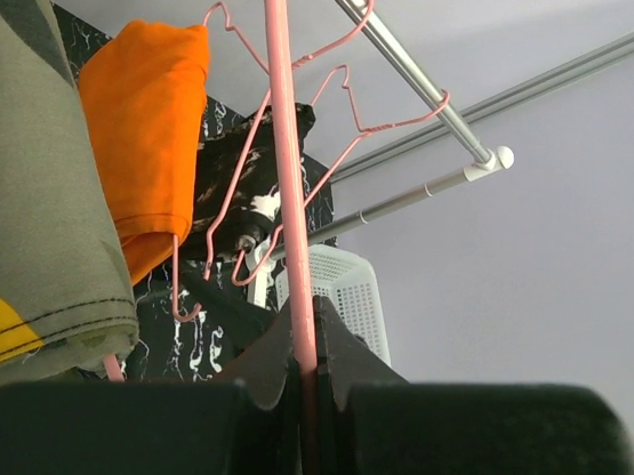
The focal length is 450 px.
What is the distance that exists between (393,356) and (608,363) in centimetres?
85.6

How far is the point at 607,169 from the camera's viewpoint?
0.833 m

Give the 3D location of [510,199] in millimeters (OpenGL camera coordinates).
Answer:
(404, 80, -927)

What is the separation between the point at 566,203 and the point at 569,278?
5.77 inches

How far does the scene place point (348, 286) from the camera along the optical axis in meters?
1.014

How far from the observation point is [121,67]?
1.749 feet

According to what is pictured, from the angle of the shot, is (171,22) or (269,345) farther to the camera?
(171,22)

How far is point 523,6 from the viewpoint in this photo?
0.755 meters

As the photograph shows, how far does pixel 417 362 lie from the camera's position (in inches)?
37.76

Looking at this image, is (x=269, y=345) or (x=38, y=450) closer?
(x=38, y=450)

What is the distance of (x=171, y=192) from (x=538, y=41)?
769mm

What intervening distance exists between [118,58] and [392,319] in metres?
0.750

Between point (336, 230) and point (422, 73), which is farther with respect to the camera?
point (336, 230)

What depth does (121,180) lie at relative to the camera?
437mm

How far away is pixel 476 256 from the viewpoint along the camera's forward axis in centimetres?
94.0

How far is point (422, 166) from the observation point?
1.071 meters

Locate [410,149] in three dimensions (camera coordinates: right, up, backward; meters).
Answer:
(0.229, 0.216, -1.091)

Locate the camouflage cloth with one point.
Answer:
(21, 196)
